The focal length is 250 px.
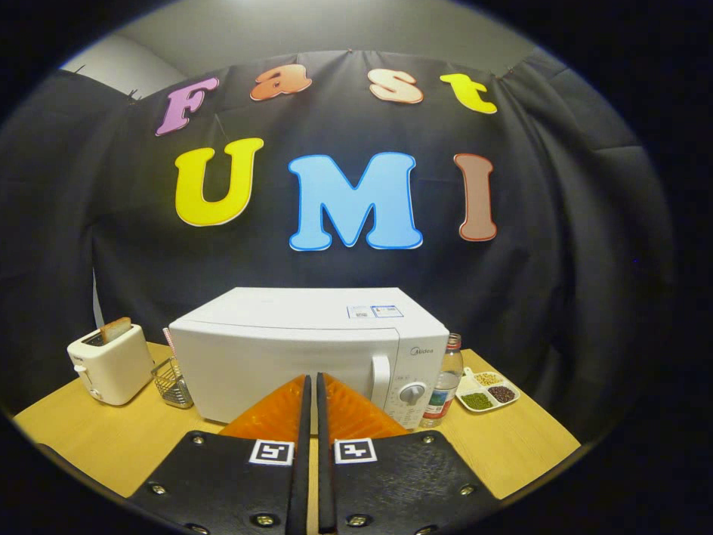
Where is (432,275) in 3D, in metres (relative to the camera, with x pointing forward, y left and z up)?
(0.641, -0.204, -0.022)

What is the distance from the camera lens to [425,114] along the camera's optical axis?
0.601 meters

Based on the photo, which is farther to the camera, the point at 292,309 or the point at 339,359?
the point at 292,309

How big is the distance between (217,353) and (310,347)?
125 mm

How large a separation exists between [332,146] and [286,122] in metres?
0.179

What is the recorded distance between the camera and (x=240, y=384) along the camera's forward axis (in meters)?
0.275

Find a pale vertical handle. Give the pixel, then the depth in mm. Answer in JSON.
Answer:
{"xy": [381, 379], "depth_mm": 273}

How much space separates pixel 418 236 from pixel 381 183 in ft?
0.611

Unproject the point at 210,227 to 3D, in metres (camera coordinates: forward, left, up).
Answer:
(0.602, 0.405, 0.137)

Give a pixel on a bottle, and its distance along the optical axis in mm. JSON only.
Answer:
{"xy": [444, 385], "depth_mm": 320}

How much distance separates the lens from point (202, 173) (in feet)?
1.929

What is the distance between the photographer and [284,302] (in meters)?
0.407

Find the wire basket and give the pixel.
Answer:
(173, 383)

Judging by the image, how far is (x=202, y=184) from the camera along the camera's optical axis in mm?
592

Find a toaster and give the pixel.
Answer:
[110, 364]

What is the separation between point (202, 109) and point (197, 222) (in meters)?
0.518

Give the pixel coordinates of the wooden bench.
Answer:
[113, 442]

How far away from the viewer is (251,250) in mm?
619

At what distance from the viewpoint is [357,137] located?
0.605m

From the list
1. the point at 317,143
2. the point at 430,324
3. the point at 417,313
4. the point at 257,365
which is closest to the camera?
the point at 257,365

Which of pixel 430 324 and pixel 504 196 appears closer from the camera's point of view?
pixel 430 324

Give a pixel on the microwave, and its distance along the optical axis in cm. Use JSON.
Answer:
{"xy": [310, 350], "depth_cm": 27.3}

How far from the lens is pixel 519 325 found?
63.2 cm
